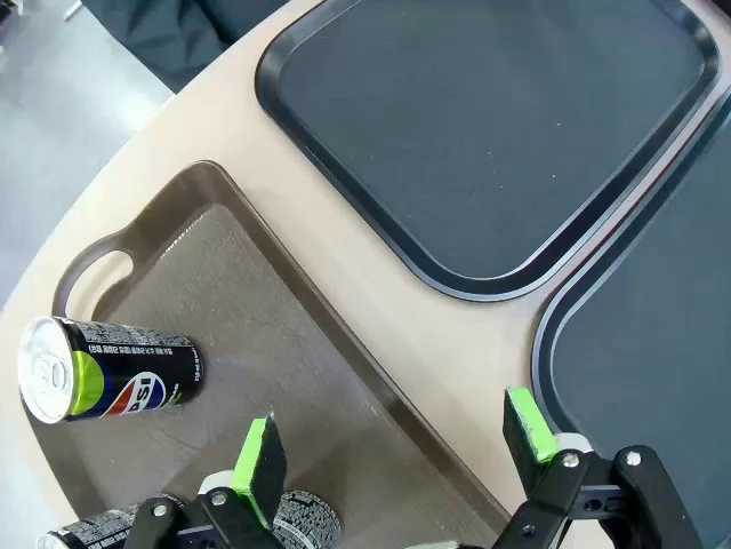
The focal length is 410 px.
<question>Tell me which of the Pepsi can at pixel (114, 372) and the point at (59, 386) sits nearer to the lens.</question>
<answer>the point at (59, 386)</answer>
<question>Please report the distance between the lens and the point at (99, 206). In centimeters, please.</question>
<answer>approx. 29.8 cm</answer>
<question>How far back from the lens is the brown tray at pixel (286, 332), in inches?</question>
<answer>approx. 10.0 in</answer>
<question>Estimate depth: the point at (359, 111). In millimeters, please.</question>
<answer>approx. 265 mm</answer>
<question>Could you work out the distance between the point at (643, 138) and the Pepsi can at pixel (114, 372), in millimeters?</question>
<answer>approx. 349 mm</answer>
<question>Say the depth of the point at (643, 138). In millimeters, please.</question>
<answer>approx. 229 mm</answer>
